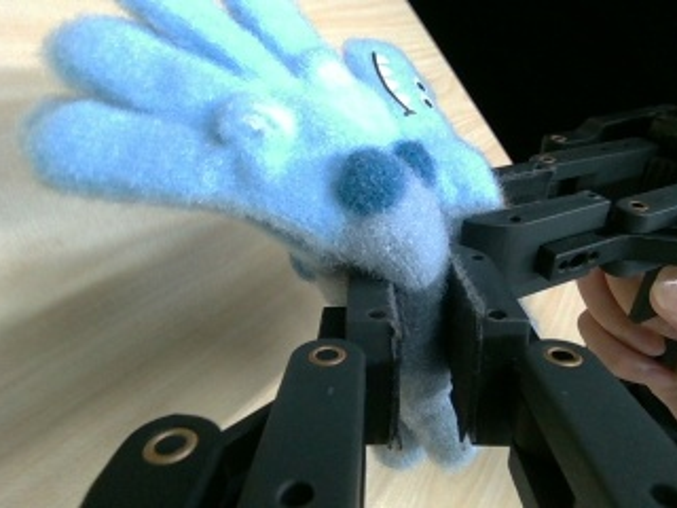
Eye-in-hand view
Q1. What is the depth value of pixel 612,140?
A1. about 15.7 centimeters

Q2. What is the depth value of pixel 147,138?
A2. about 7.6 centimeters

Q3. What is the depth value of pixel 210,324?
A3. about 17.1 centimeters

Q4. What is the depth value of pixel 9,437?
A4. about 12.3 centimeters

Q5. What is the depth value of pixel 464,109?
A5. about 42.2 centimeters

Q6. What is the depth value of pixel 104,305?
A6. about 15.1 centimeters

